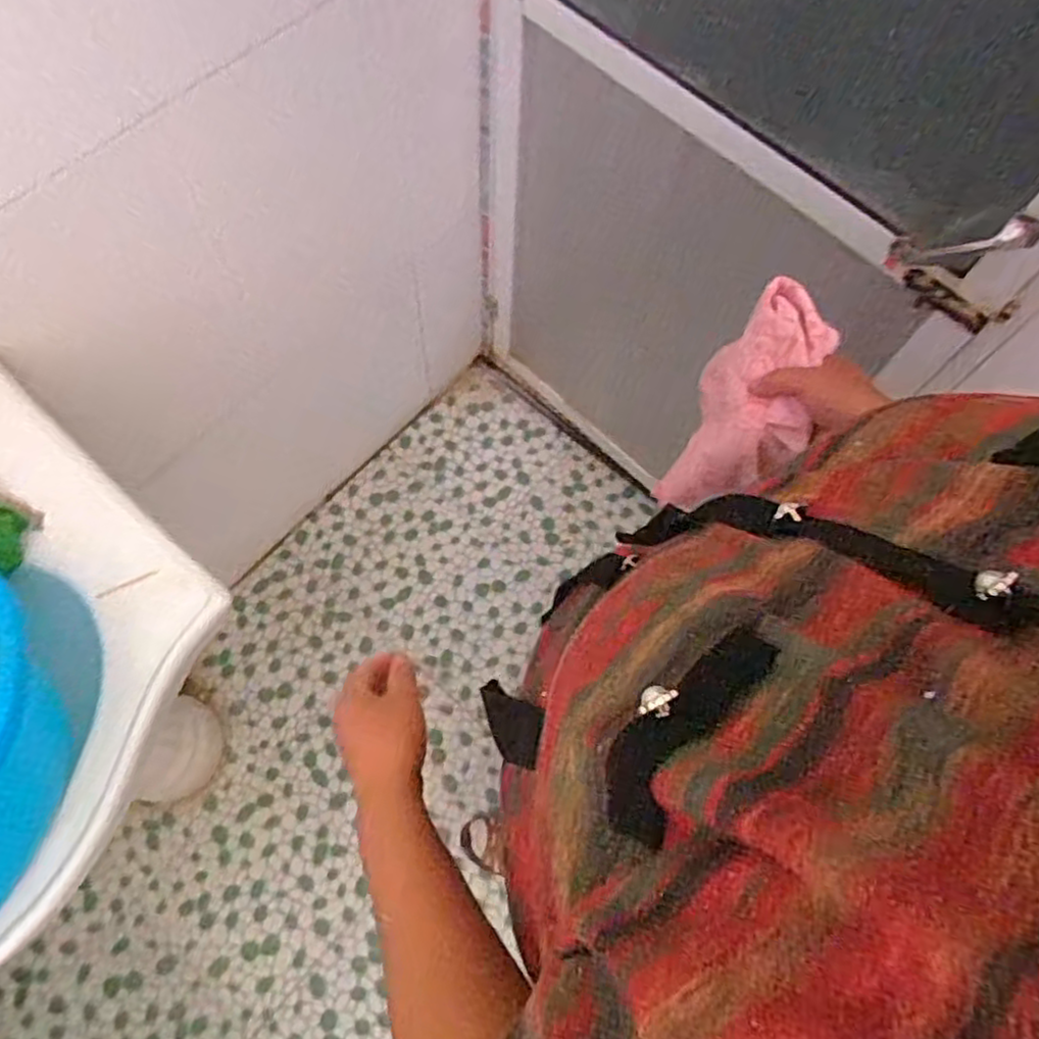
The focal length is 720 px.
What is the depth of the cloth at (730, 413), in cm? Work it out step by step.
Endpoints: (785, 276), (688, 510)
Physical span ≈ 23.1 cm
Span in the image = √((785 - 688)² + (510 - 276)²) = 253 px
Distance = focal length · physical span / span in the image = 720 · 23.1 / 253 = 65.7 cm
